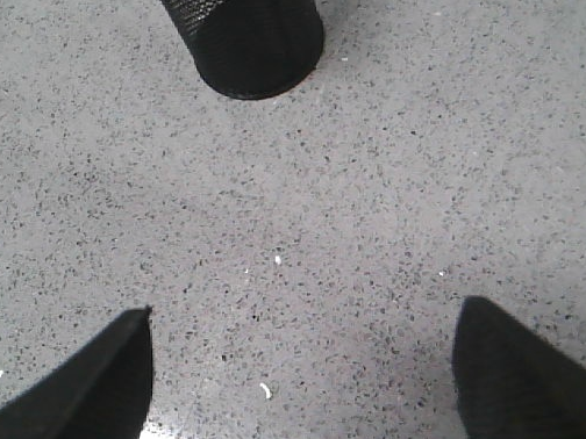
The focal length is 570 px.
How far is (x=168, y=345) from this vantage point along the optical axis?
0.295 metres

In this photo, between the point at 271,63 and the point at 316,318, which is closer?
the point at 316,318

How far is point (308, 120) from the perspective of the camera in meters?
0.326

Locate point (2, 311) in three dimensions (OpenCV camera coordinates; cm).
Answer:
(-15.7, 5.0, 31.7)

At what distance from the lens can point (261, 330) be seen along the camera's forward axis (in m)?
0.289

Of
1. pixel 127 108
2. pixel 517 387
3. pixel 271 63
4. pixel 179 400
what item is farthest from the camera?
pixel 127 108

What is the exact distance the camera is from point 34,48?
1.251 feet

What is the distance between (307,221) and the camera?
0.305 meters

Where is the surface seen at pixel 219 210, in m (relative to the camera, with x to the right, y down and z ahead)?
(-0.041, -0.005, 0.316)

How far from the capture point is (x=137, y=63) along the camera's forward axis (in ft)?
1.187

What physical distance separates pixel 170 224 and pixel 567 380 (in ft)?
0.853

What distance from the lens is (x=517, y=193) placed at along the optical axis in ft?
0.952

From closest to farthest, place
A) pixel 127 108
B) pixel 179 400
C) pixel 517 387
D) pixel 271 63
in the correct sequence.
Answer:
pixel 517 387
pixel 179 400
pixel 271 63
pixel 127 108

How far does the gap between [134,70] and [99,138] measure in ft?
0.166

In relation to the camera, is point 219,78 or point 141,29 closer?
point 219,78

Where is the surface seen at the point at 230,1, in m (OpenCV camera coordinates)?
(-0.028, -0.100, 0.257)

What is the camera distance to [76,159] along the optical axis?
34.4cm

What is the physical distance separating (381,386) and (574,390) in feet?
0.655

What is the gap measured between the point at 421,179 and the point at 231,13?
5.07 inches

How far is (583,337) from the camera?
26.2 cm

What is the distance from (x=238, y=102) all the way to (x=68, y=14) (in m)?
0.147

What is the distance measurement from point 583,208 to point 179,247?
209 mm

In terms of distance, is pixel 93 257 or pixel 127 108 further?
pixel 127 108
